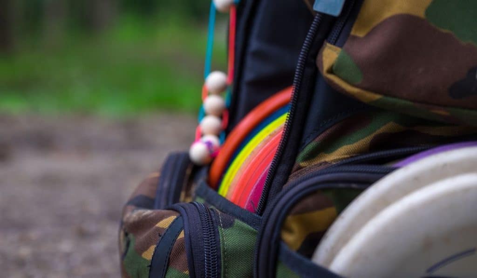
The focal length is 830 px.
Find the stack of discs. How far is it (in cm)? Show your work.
Pixel: (250, 152)
Edge pixels: (226, 197), (289, 87)
Span in pixels = √((289 - 226)² + (197 - 87)²) = 127 px
Physical span ≈ 10.6 cm
Distance from the camera = focal length × physical span / span in pixels = 830 × 10.6 / 127 = 69.3 cm
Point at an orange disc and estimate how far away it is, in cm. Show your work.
Pixel: (244, 132)
Edge pixels: (209, 182), (289, 86)
Span in pixels = √((289 - 209)² + (182 - 86)²) = 125 px
Physical span ≈ 10.7 cm
Distance from the camera = focal length × physical span / span in pixels = 830 × 10.7 / 125 = 71.0 cm
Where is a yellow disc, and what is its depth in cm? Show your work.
Pixel: (248, 152)
Edge pixels: (218, 193), (285, 113)
Span in pixels = √((285 - 218)² + (193 - 113)²) = 104 px
Physical span ≈ 8.7 cm
Distance from the camera = focal length × physical span / span in pixels = 830 × 8.7 / 104 = 69.4 cm
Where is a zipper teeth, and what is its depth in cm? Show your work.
Pixel: (292, 107)
Edge pixels: (259, 213), (316, 15)
Span in pixels = √((316 - 259)² + (213 - 15)²) = 206 px
Physical span ≈ 14.4 cm
Distance from the camera = focal length × physical span / span in pixels = 830 × 14.4 / 206 = 58.0 cm
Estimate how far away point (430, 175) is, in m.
0.52
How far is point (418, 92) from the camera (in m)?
0.54
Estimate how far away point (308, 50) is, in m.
0.57
